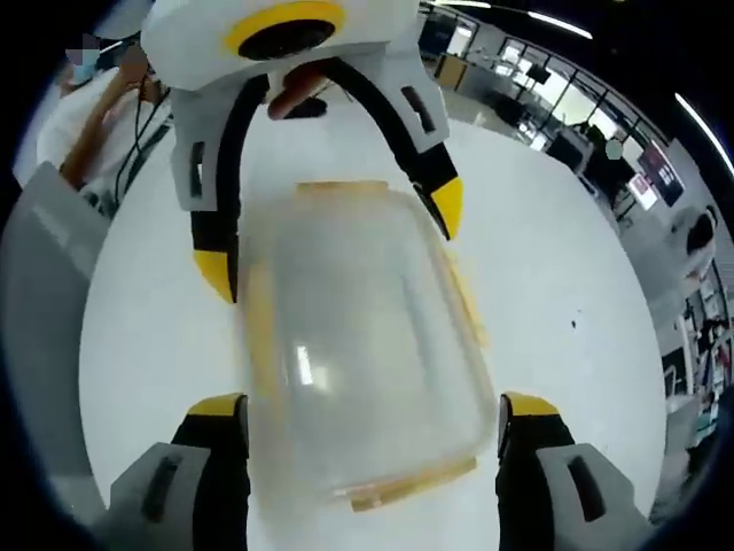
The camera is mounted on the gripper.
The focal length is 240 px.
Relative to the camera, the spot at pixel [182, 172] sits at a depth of 79 mm.
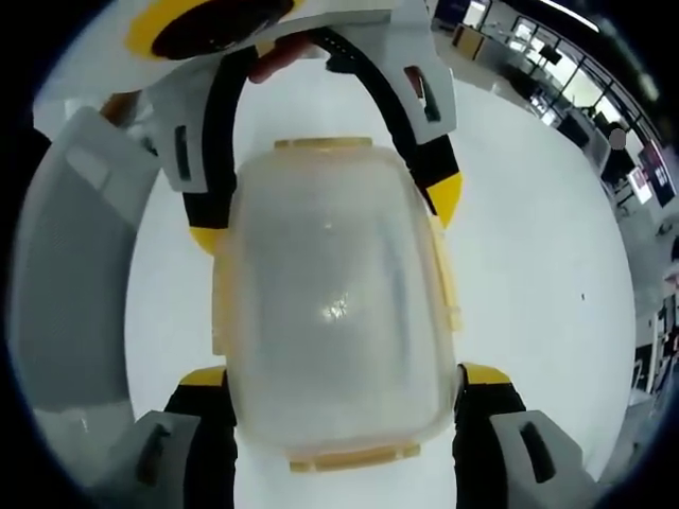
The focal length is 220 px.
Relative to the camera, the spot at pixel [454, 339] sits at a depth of 166 mm.
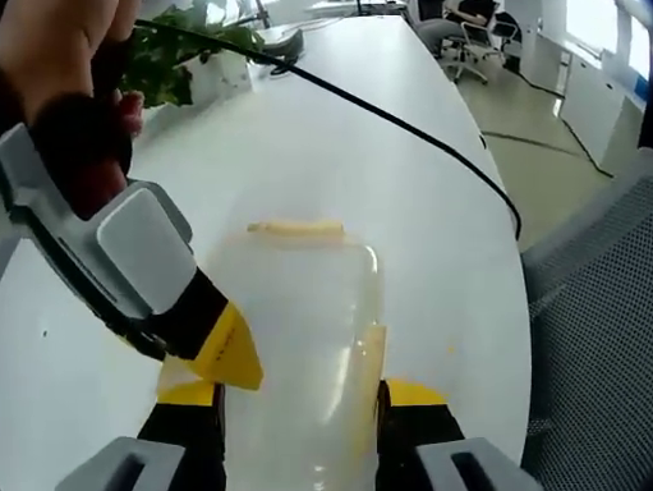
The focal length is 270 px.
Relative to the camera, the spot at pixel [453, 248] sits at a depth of 229 mm.
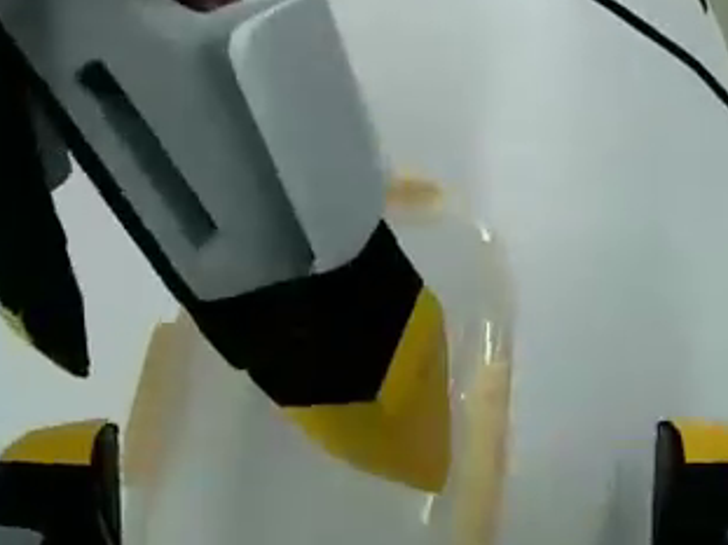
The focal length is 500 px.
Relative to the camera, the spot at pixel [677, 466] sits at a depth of 83 mm.
